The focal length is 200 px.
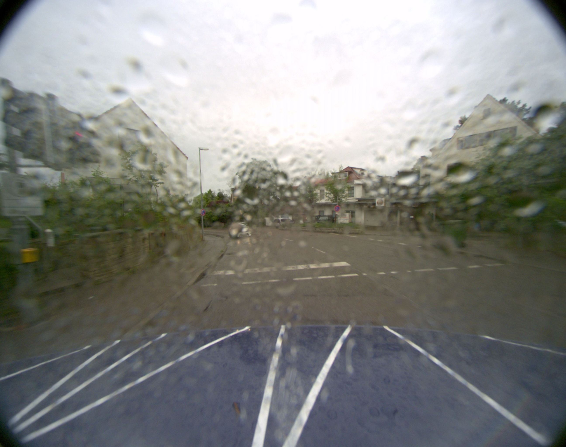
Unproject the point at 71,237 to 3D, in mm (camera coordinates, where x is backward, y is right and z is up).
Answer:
(-5730, -6141, -346)

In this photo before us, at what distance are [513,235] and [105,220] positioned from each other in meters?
14.4

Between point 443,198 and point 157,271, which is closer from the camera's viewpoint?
point 157,271

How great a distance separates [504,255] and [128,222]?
51.8ft

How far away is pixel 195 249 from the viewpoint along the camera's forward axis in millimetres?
12657

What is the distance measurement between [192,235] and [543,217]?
1587cm

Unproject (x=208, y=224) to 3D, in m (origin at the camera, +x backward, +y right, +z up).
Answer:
(-61.02, -23.15, 0.49)

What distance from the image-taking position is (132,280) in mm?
5729

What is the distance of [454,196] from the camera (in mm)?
17783

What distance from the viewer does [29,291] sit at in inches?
123

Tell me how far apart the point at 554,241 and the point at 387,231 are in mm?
18699

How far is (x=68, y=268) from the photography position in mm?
5568

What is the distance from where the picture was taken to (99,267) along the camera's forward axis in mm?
4824

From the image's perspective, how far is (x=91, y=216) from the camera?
7067 mm

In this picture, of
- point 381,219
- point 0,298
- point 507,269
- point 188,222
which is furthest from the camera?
point 381,219

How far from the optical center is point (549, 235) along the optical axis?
652 cm

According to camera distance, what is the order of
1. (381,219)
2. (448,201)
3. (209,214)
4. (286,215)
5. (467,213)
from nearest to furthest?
(448,201), (467,213), (381,219), (286,215), (209,214)

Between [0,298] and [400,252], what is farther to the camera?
[400,252]

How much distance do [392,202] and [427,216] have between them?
4247 mm

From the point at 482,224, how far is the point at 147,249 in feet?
78.6

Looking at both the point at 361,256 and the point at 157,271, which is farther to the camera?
the point at 361,256

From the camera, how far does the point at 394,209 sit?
81.5ft

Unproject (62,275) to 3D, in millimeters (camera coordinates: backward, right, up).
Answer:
(-5394, -6012, -1351)
